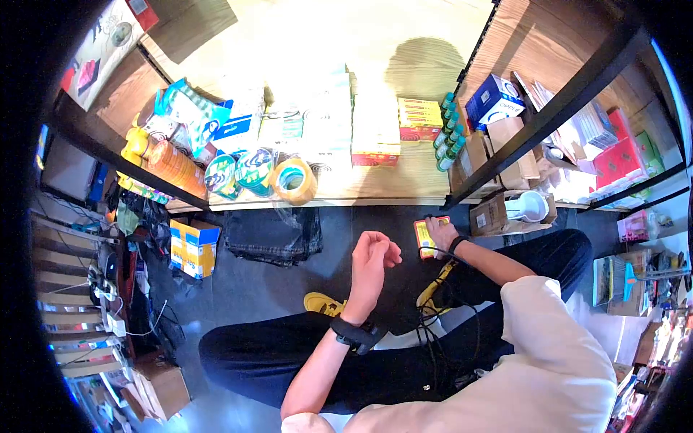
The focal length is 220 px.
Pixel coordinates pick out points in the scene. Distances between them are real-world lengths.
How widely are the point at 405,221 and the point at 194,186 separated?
0.80 m

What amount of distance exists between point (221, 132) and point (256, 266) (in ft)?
1.63

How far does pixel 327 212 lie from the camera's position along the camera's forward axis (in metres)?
0.77

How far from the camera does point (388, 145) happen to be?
584 mm

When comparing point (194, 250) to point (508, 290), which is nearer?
point (508, 290)

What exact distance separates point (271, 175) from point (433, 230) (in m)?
0.54

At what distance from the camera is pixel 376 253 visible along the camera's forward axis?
35.1cm

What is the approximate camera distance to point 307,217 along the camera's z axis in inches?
29.83

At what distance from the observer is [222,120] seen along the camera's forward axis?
0.50 m

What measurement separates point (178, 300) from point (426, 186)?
115.4cm

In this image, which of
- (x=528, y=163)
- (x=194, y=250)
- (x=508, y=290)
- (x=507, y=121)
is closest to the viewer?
(x=508, y=290)

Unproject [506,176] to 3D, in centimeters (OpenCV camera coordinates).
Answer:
(38.3, -13.9, 52.6)

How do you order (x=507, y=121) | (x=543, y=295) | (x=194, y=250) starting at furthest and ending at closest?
1. (x=194, y=250)
2. (x=507, y=121)
3. (x=543, y=295)

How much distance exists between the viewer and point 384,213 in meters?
0.79

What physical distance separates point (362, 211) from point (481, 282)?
1.528 feet

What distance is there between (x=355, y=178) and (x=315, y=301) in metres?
0.42

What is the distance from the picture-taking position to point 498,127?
55.2 cm

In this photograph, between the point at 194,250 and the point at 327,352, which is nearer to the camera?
the point at 327,352

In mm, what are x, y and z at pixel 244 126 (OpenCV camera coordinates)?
(-358, -288, 519)

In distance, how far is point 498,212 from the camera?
580 millimetres

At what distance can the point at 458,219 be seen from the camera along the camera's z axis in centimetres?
79.0

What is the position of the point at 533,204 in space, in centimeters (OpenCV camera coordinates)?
(51.0, -6.7, 55.1)

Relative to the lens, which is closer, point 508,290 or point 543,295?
point 543,295
